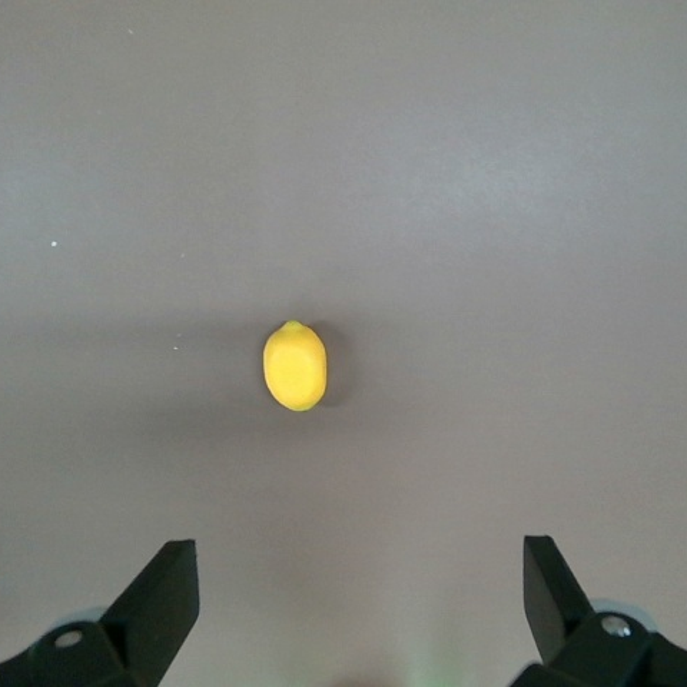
Please tell me the depth of the lemon as seen from the camera. The lemon is at a depth of 20.8 inches.
Report the horizontal and vertical correction that brings the gripper in line with the lemon. In the wrist camera view, aligning the jaws with the lemon takes a move of 3.3 inches to the left and 0.5 inches up.
